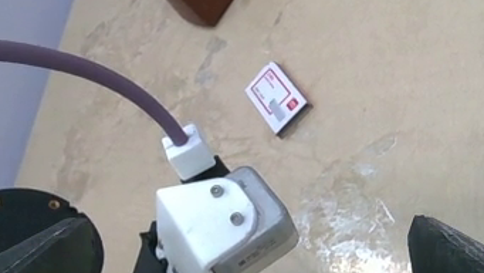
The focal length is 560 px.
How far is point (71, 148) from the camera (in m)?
0.710
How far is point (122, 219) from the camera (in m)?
0.593
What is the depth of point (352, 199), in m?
0.420
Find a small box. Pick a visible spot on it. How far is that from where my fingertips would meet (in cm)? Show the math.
Where the fingertips would meet: pixel (247, 231), depth ≈ 14.9 cm
Small box: pixel (277, 98), depth ≈ 49.0 cm
Ahead = object depth − fingertip depth = 49.0 − 14.9 = 34.1 cm
Right of the fingertips ≈ 2.3 cm
Down from the fingertips ≈ -7.5 cm
Distance = √(ahead² + right² + down²) = √(34.1² + 2.3² + (-7.5)²) = 35.0 cm
